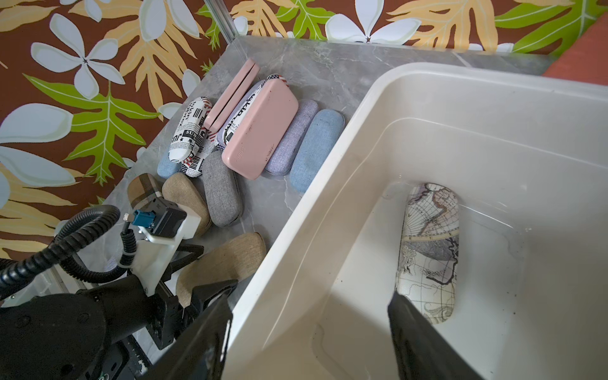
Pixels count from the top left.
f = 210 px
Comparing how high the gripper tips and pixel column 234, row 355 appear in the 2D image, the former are higher.
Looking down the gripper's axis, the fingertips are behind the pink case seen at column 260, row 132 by 30 centimetres.
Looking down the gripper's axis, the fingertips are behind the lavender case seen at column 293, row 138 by 33 centimetres.
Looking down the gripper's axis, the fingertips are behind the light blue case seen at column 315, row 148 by 30 centimetres.
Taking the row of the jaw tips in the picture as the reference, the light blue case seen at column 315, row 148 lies above it.
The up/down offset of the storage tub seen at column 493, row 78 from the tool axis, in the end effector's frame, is 9 centimetres up.
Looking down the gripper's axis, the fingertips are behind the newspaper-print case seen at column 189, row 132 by 37 centimetres.
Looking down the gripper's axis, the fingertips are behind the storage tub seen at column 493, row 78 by 13 centimetres.
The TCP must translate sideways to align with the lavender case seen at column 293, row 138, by 2 centimetres to the left.
